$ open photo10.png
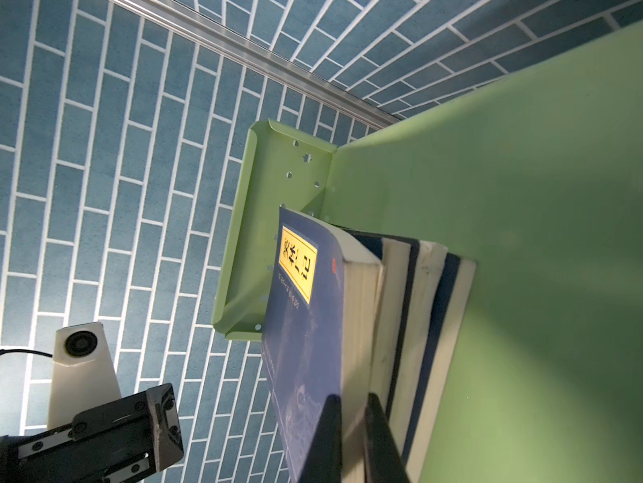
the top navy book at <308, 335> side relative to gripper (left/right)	left
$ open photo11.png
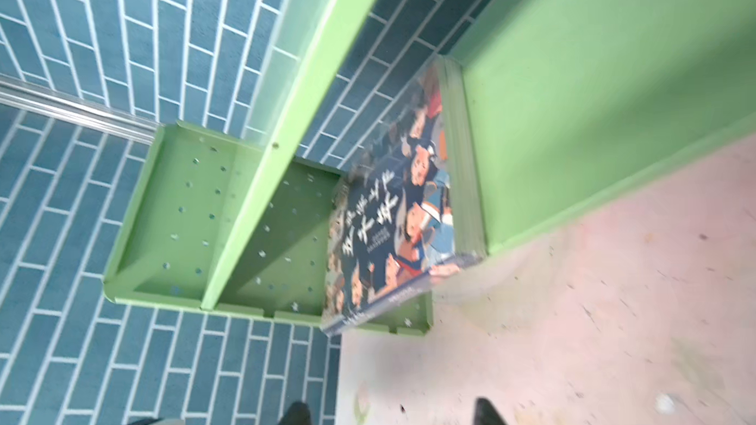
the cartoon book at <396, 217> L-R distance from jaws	right: 0.5 in
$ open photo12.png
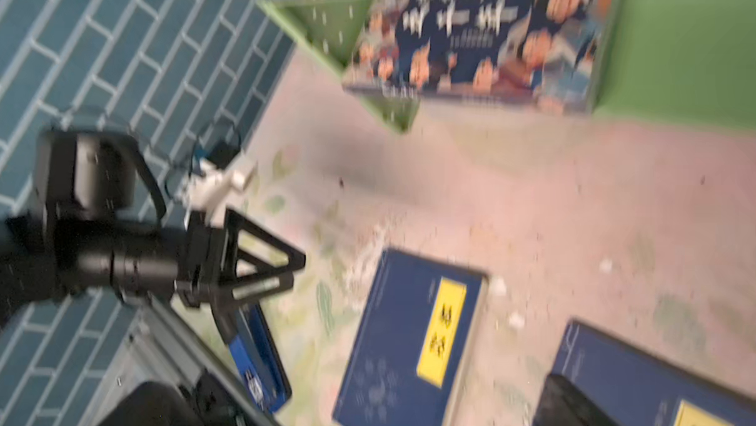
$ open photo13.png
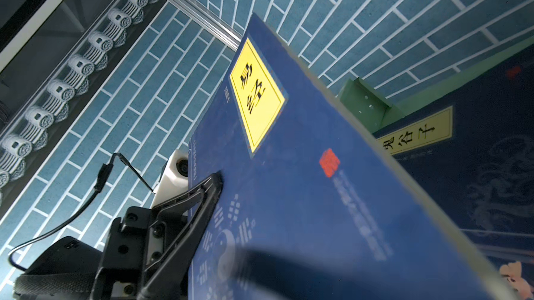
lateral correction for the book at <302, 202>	right
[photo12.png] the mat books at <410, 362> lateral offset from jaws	right: 2.8 in
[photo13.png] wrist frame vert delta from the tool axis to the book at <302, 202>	up: 2.0 in
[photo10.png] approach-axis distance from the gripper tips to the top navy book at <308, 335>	1.7 in
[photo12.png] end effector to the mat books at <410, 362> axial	9.5 in
